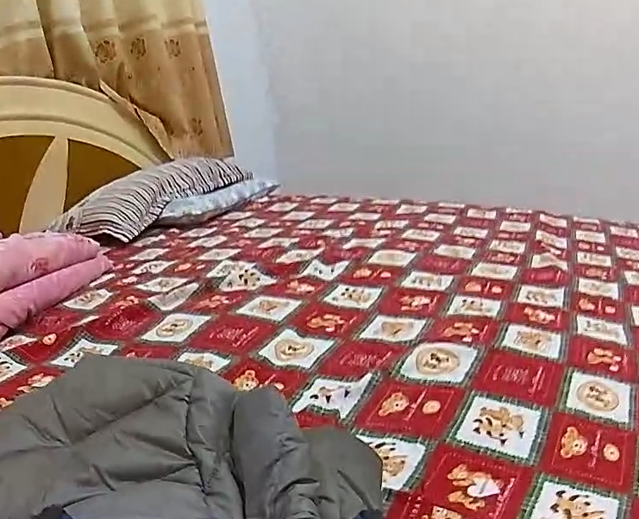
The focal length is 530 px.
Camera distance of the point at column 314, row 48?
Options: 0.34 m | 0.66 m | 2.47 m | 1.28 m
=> 2.47 m
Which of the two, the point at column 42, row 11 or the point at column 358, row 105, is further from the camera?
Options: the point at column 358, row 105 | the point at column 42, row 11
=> the point at column 358, row 105
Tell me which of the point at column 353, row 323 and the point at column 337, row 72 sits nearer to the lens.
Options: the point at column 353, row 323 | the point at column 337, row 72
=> the point at column 353, row 323
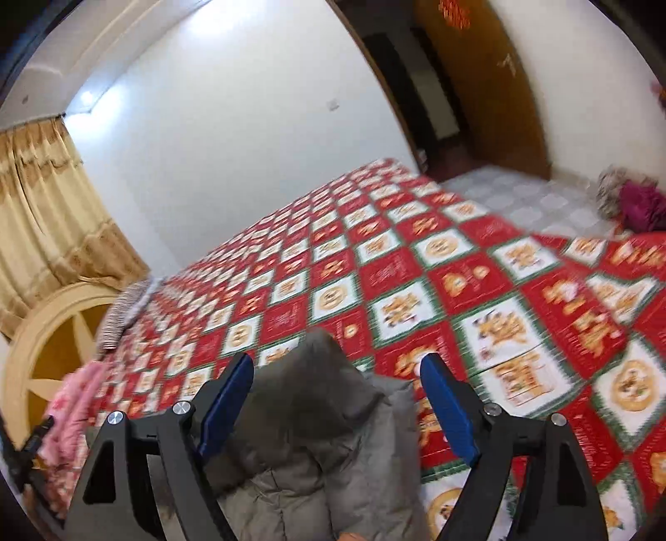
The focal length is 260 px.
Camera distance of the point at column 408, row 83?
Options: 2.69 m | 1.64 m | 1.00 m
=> 2.69 m
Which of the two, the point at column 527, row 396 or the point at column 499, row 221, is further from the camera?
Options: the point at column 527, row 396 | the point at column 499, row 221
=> the point at column 499, row 221
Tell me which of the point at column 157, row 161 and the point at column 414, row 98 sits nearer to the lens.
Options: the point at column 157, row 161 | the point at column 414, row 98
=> the point at column 157, row 161
